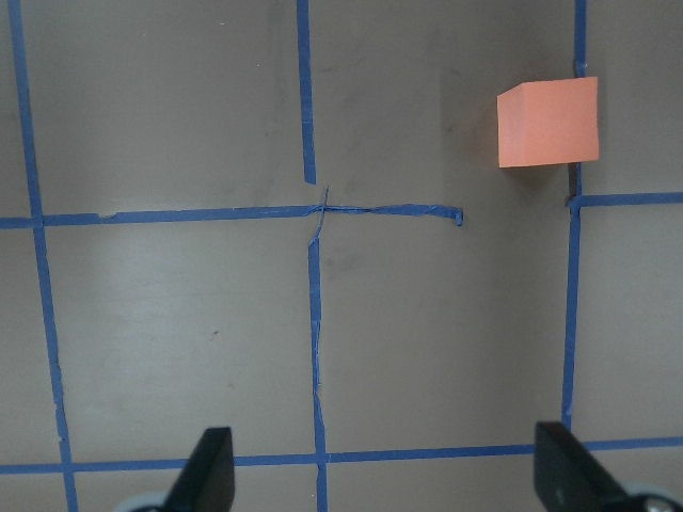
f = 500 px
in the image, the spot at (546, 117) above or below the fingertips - Above.
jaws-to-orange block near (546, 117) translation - Right 14.0 cm, up 14.1 cm, forward 23.3 cm.
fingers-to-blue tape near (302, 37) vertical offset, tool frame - Up 21.6 cm.
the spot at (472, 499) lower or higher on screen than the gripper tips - Lower.
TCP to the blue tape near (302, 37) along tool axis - 28.1 cm.
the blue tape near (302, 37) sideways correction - Left 4.9 cm.
